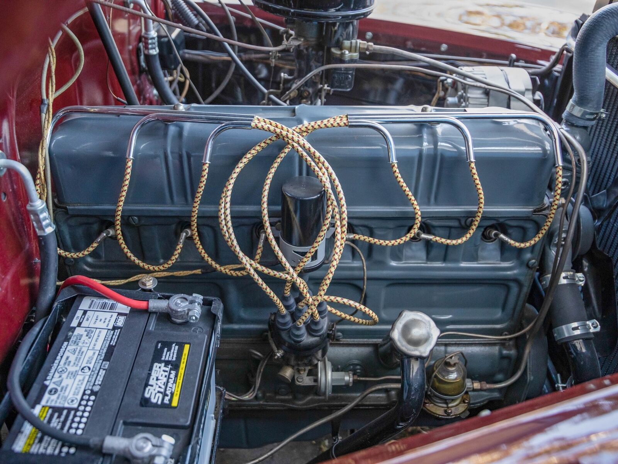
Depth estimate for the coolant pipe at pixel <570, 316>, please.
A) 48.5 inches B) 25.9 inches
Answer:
A) 48.5 inches
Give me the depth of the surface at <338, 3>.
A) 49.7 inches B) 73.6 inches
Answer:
A) 49.7 inches
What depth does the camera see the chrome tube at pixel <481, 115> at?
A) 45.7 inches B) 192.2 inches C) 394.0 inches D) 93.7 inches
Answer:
A) 45.7 inches
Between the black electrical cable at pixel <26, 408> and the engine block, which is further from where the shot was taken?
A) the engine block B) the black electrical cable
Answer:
A) the engine block
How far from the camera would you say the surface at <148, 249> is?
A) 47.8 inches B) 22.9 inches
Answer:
A) 47.8 inches
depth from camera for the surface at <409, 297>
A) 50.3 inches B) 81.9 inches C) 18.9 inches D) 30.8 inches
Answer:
A) 50.3 inches
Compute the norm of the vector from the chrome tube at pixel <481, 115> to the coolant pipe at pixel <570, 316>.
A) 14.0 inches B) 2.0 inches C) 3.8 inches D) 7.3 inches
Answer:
A) 14.0 inches
